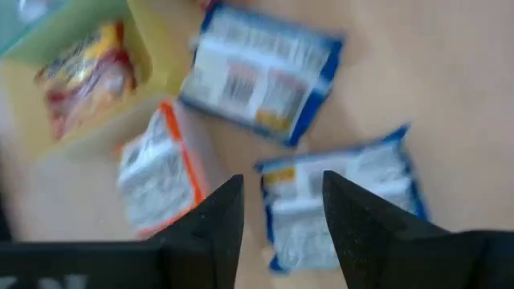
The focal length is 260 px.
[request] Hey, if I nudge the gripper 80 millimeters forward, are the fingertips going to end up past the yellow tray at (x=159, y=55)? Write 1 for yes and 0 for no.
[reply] 0
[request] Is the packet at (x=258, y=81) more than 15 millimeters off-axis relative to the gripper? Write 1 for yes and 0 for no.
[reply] 1
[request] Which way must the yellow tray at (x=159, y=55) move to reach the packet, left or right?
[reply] right
